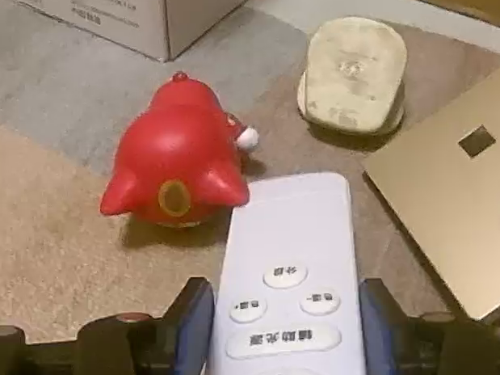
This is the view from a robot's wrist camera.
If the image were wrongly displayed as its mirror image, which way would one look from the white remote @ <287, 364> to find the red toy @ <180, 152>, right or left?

right

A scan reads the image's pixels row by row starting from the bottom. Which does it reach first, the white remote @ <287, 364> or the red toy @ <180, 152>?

the white remote

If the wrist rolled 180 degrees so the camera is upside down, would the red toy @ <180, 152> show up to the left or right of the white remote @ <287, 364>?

right

